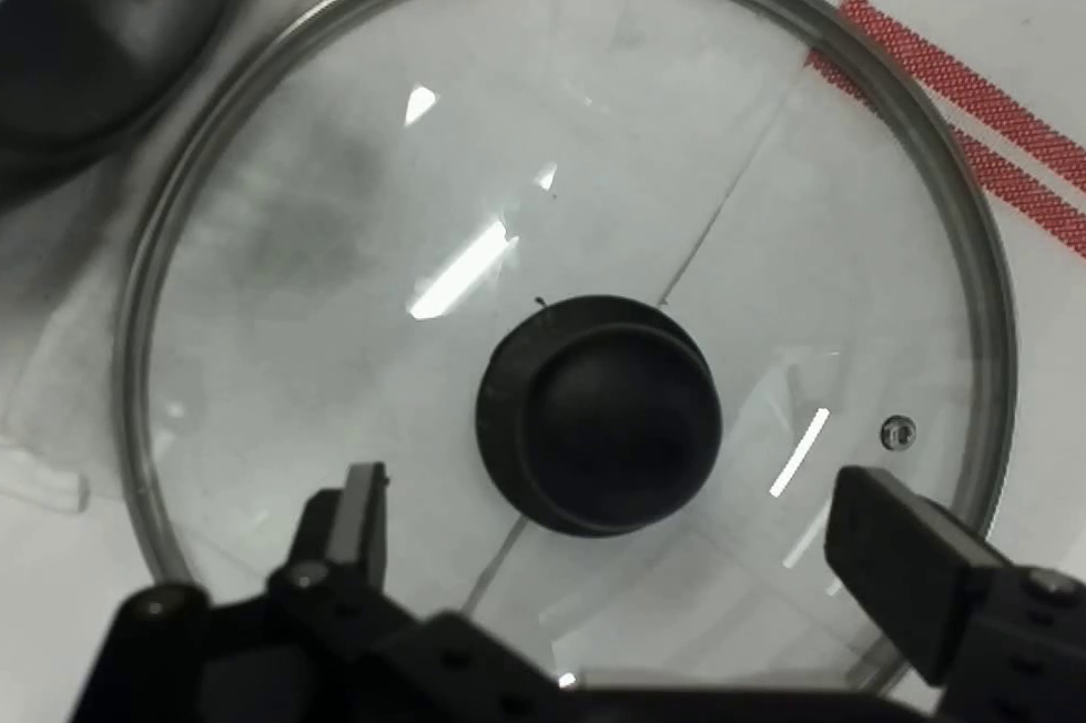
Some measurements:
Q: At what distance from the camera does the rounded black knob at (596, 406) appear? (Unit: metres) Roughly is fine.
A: 0.19 m
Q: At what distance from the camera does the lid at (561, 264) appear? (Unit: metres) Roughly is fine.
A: 0.23 m
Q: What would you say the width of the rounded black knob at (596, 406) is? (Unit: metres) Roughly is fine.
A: 0.06 m
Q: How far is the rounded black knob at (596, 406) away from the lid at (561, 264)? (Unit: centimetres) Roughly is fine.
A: 6 cm
